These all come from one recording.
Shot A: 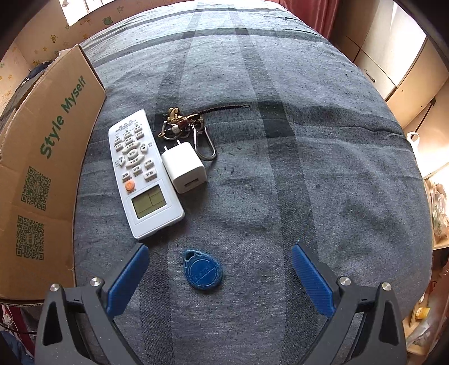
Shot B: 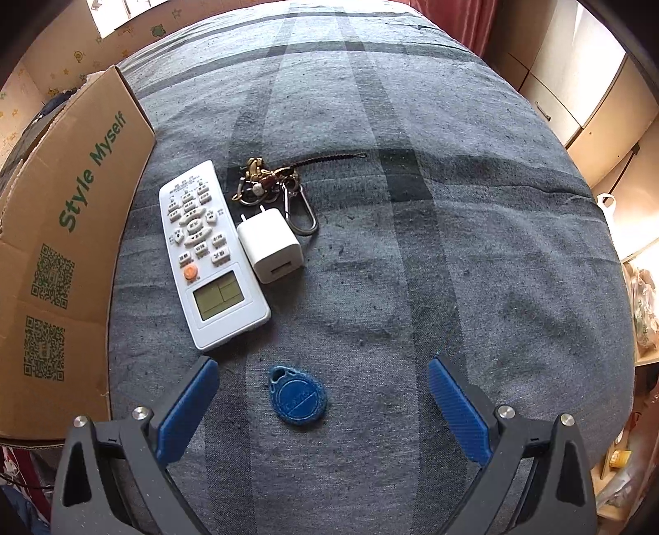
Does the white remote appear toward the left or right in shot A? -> left
